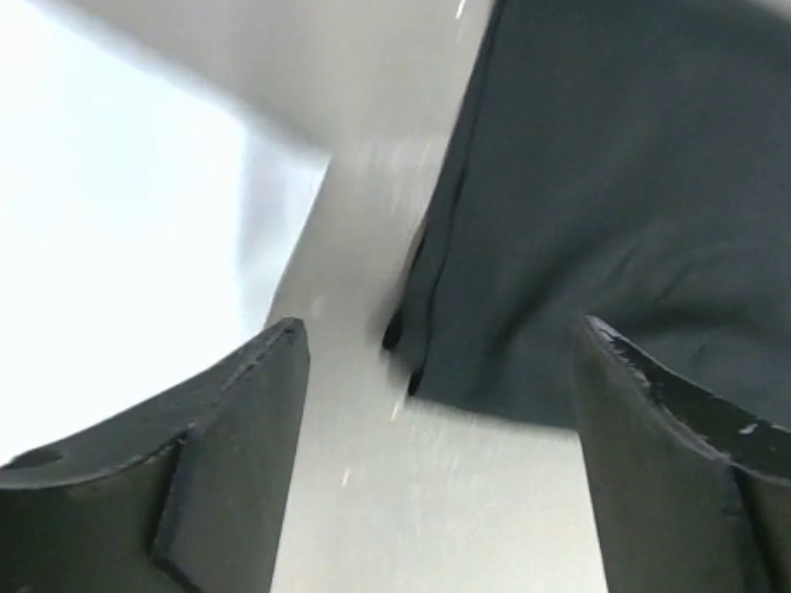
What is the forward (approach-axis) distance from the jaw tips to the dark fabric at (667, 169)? 7.9 cm
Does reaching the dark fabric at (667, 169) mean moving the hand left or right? Right
